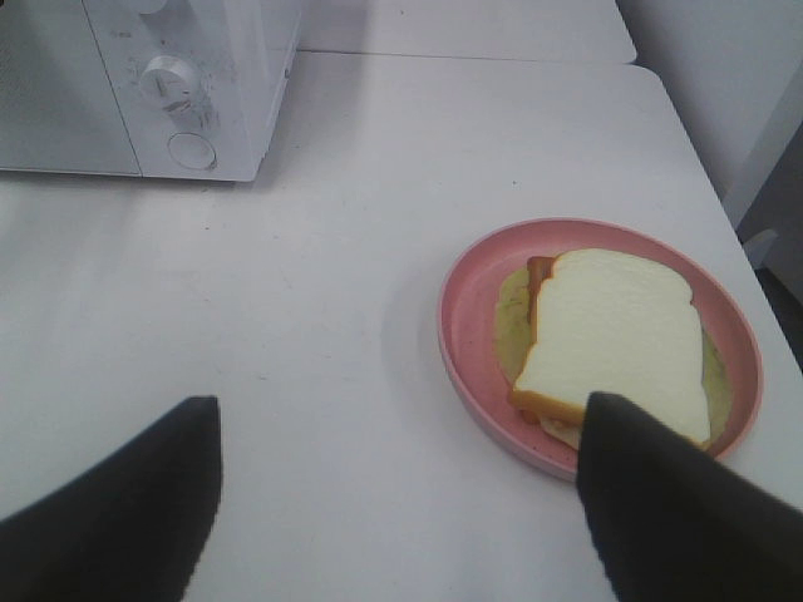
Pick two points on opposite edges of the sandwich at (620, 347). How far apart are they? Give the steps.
Physical size ≈ 10.6 cm
Endpoints: (530, 350), (703, 346)
Apparent size = √((703 - 530)² + (350 - 346)²) = 173 px
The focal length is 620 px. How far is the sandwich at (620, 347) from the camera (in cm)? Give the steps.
Depth = focal length · physical size / apparent size = 620 · 10.6 / 173 = 38.0 cm
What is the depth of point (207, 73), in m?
0.45
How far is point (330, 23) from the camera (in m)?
0.74
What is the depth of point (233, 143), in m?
0.49
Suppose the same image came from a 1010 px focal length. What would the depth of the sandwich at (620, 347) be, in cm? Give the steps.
Depth = focal length · physical size / apparent size = 1010 · 10.6 / 173 = 61.9 cm
